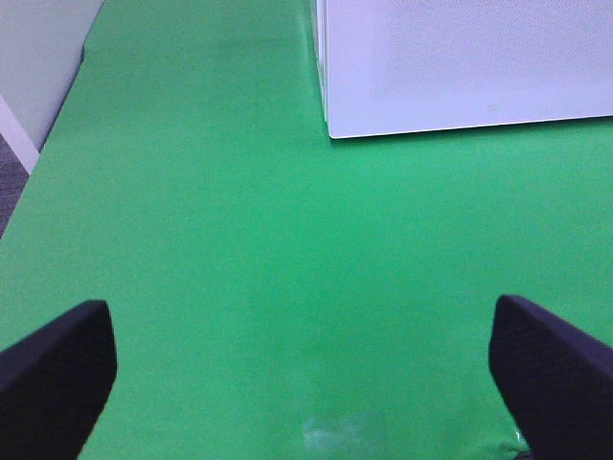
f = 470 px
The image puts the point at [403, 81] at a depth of 501 mm.
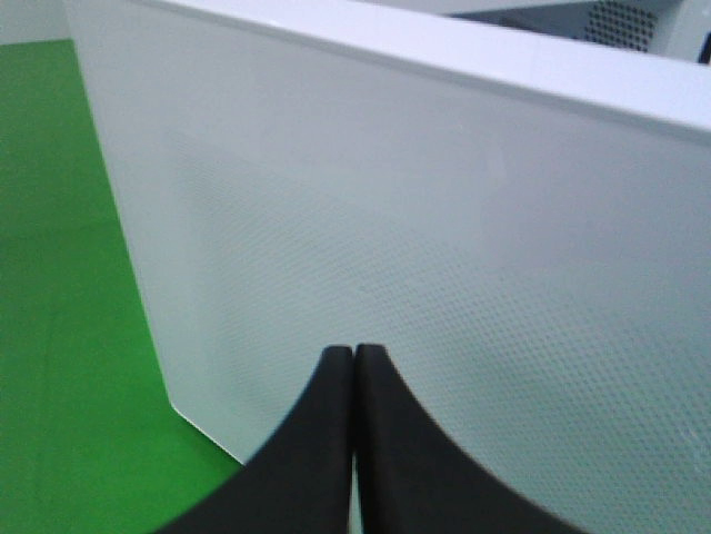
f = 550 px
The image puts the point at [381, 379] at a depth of 99 mm.
